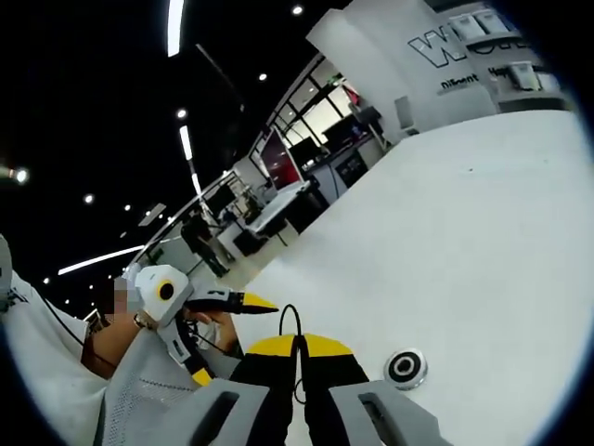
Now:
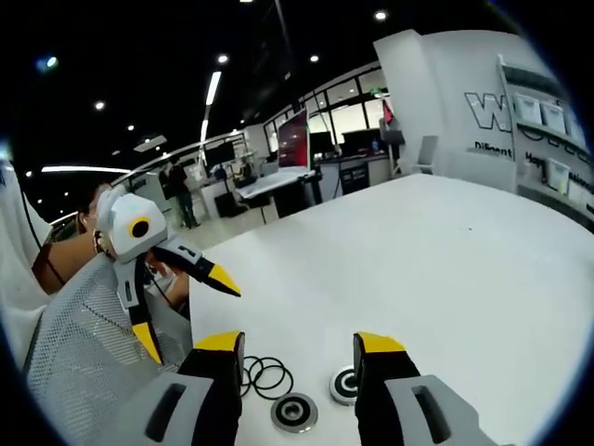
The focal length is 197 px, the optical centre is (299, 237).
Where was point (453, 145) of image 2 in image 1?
[423, 96]
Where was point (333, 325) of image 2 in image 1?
[375, 316]
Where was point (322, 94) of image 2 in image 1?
[287, 105]
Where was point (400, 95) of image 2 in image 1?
[354, 73]
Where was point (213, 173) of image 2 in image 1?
[222, 218]
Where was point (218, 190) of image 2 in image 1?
[233, 232]
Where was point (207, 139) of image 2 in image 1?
[203, 190]
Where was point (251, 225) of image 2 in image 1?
[274, 252]
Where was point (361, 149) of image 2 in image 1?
[345, 139]
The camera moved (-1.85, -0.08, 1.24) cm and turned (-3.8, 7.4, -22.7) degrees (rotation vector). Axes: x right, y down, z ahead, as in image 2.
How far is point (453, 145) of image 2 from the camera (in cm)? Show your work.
In image 1: (423, 96)
Lens distortion: too large to triangulate
Depth by eye ≈ 145.5 cm
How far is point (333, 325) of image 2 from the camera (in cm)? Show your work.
In image 1: (375, 316)
Lens distortion: too large to triangulate
Depth by eye ≈ 23.0 cm
